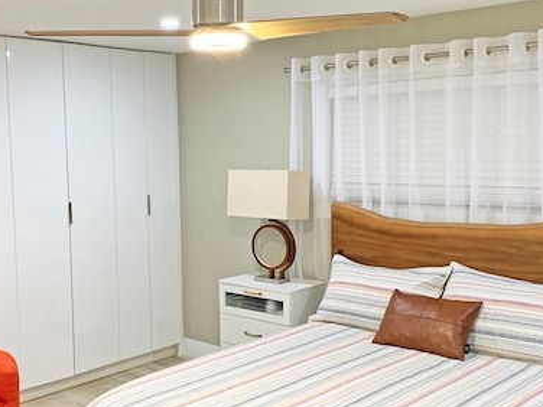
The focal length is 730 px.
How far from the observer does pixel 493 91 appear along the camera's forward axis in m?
3.93

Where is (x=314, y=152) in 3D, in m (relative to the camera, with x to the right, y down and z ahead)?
(0.26, -0.32, 4.61)

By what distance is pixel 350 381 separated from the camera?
314 cm

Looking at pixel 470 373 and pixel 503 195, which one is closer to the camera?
pixel 470 373

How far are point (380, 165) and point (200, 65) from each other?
1.67 meters

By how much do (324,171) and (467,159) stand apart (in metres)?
0.90

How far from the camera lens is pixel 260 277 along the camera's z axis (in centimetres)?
475

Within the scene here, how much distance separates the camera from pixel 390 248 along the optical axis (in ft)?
14.0

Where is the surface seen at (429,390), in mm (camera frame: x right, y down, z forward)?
(648, 771, 3051)

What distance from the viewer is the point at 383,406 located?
2856 millimetres

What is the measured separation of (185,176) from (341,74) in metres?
1.59

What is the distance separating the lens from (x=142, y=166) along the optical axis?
5205mm

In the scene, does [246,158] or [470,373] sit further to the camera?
[246,158]

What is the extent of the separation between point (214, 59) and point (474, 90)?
1.95 meters

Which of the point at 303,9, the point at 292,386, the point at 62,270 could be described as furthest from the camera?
the point at 62,270

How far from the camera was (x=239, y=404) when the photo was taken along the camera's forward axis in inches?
112

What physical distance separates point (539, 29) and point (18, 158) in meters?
3.03

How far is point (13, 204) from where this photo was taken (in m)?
4.45

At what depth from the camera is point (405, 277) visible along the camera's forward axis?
3.99m

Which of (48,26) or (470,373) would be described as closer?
(470,373)

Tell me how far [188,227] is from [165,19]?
1.97 meters

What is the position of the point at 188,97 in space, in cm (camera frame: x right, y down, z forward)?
(-61, -78, 538)

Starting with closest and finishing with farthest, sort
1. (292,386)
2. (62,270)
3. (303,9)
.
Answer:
1. (292,386)
2. (303,9)
3. (62,270)
